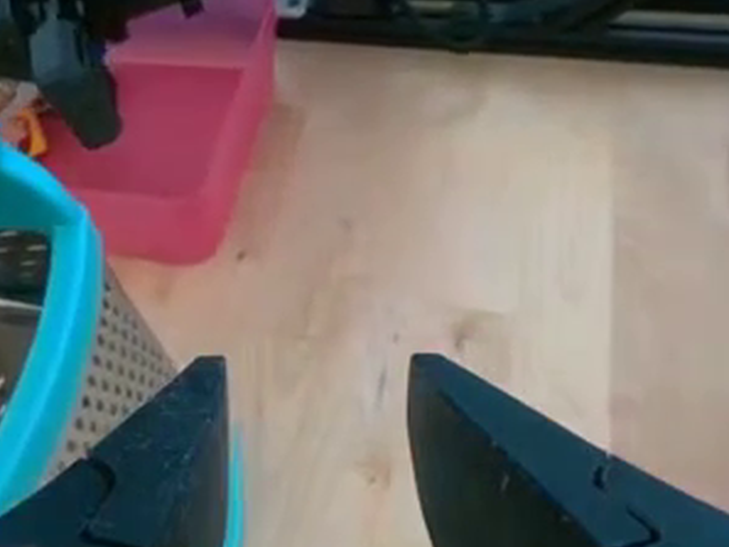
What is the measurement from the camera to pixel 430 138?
0.50 meters

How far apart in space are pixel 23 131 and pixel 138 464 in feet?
1.42

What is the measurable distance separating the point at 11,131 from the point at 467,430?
0.42 meters

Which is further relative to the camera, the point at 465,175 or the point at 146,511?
the point at 465,175

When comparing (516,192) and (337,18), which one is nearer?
(516,192)

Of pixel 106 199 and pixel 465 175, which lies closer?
pixel 106 199

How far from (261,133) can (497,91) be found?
0.15 m

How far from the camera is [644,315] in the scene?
16.80 inches

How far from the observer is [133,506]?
64 millimetres

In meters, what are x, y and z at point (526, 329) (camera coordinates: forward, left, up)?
(0.423, -0.080, -0.028)

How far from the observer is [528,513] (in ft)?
0.24

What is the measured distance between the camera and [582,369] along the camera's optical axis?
1.347 ft

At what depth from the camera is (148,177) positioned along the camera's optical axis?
49.0 centimetres

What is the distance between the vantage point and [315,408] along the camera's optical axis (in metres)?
0.40

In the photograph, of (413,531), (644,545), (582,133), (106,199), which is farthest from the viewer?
(582,133)

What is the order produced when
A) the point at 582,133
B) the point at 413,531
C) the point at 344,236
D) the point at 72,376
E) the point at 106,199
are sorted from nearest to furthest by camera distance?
1. the point at 72,376
2. the point at 413,531
3. the point at 106,199
4. the point at 344,236
5. the point at 582,133

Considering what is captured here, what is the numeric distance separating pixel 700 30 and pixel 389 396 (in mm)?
315

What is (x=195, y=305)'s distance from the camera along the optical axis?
0.43 m

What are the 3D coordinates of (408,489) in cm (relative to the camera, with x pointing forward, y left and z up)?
(37.5, -1.9, -9.9)

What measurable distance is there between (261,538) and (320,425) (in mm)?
61

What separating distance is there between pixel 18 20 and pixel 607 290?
12.66 inches

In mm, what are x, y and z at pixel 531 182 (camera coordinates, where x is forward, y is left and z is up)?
(479, -94, 53)

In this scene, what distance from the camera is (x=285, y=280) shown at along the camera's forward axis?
443 mm
